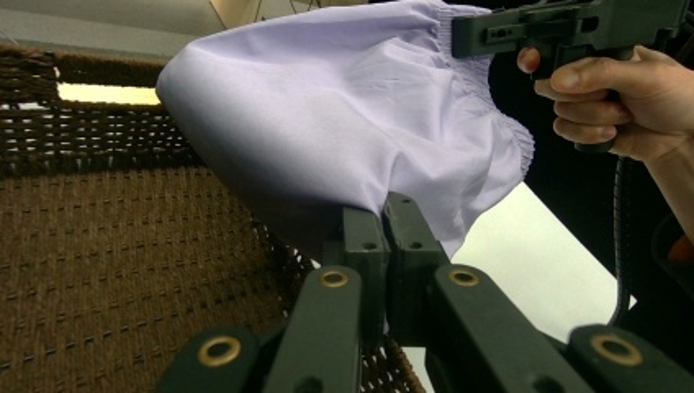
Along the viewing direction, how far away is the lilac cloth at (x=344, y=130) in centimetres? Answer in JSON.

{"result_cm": 13.6}

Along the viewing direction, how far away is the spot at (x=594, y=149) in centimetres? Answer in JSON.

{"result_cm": 27.7}

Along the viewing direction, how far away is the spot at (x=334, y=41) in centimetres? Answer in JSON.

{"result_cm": 20.1}

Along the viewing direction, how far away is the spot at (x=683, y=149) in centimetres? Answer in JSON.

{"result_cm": 26.2}

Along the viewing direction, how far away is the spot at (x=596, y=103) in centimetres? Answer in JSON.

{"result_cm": 25.9}

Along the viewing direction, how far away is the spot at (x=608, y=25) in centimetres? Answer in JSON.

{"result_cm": 20.5}

